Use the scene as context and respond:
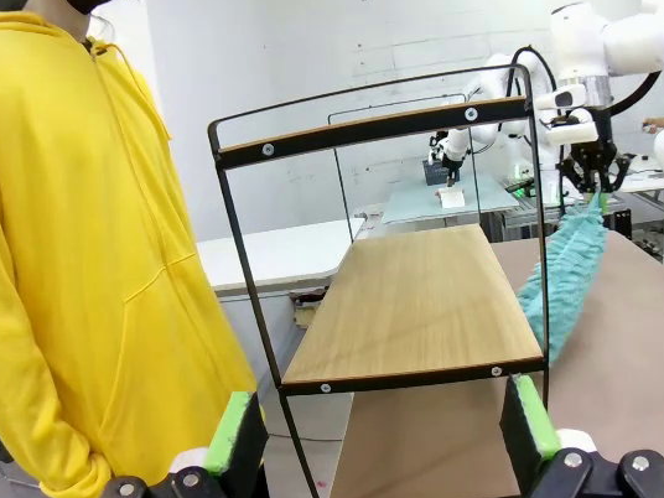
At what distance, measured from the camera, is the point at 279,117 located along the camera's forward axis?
335.5 centimetres

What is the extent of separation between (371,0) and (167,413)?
3362mm

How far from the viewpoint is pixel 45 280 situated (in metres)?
0.417

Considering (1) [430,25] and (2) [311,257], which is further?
(1) [430,25]

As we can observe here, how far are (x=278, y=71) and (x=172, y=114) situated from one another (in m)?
1.651

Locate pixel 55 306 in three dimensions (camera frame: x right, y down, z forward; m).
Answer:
(-0.305, 0.059, 0.425)

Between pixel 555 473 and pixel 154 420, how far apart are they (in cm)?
51.5

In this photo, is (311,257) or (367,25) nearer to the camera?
(311,257)

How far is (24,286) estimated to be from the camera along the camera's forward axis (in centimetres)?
40.5

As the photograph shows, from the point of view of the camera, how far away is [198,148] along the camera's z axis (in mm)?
2122

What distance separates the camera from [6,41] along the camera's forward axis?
0.380m

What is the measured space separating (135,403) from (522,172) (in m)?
2.432

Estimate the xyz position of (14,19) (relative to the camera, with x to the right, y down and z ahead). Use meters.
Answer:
(-0.387, -0.284, 0.394)

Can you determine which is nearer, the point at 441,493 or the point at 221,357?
the point at 441,493

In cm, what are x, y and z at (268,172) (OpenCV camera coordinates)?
(-44.2, -52.8, 304.0)

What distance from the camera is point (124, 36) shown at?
169.3 cm

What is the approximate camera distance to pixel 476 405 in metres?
0.492

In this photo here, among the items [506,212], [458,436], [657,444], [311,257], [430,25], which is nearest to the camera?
[657,444]

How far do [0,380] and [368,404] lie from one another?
432 mm

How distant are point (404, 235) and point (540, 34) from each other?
321.1cm

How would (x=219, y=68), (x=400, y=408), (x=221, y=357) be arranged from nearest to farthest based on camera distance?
(x=400, y=408) < (x=221, y=357) < (x=219, y=68)

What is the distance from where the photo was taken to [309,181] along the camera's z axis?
138.90 inches

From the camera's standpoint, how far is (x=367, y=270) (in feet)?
1.770
